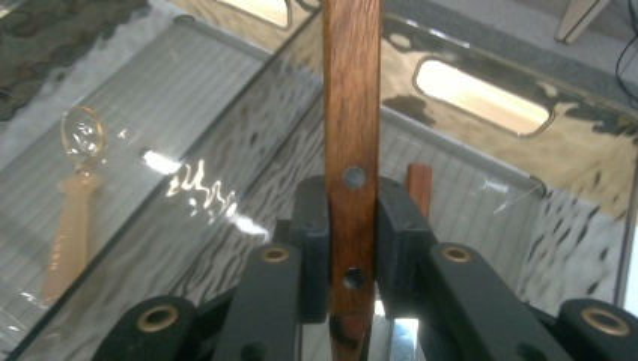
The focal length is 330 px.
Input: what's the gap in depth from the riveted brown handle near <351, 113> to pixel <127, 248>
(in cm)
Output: 6.0 centimetres
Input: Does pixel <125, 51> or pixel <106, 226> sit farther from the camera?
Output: Pixel <125, 51>
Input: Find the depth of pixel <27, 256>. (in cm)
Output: 19.7 centimetres
